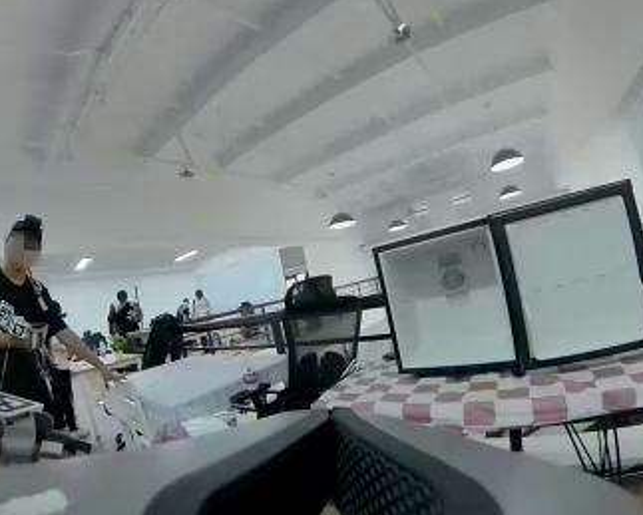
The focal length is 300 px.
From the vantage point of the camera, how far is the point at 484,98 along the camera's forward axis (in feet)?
14.19

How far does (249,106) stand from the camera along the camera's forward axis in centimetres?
407.1

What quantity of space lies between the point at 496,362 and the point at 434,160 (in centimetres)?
567.7

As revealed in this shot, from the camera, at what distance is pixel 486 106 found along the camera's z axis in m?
4.50

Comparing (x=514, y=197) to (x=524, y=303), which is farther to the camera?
(x=514, y=197)

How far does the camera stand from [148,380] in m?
1.72

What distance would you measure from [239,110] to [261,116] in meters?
0.44

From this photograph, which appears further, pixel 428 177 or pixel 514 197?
pixel 428 177

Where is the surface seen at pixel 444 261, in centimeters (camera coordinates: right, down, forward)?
(50.9, 1.4, 118.3)

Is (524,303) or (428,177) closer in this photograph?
(524,303)

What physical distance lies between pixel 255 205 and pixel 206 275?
5.462ft

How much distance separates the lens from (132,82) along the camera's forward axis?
293.1 cm

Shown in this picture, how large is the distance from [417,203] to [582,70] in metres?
4.09

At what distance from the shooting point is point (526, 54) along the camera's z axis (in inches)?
136.25

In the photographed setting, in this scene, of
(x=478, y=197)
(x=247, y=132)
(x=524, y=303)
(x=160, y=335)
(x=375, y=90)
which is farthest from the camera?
(x=478, y=197)

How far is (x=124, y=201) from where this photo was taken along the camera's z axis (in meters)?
4.16

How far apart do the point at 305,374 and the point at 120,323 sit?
13.023ft

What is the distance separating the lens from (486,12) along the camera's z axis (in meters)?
2.84

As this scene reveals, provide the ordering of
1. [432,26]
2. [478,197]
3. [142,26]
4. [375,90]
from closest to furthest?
[142,26] → [432,26] → [375,90] → [478,197]

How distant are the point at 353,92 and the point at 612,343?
4.49 metres

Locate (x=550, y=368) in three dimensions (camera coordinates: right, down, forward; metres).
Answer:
(0.735, 0.355, 0.783)

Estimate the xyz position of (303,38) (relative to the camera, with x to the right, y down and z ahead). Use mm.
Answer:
(-225, -2526, 3061)

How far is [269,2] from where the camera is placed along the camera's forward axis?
2.51 m
